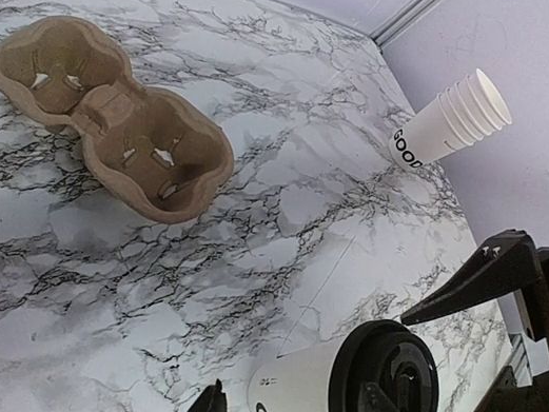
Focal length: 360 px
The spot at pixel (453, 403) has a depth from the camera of 37.0 cm.
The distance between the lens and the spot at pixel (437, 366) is 38.0 cm.
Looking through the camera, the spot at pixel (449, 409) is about 36.1 cm away.
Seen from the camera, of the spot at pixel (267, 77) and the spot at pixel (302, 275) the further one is the spot at pixel (267, 77).
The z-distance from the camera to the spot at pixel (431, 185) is 55.5 cm.
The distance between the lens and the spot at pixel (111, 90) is 24.0 cm.
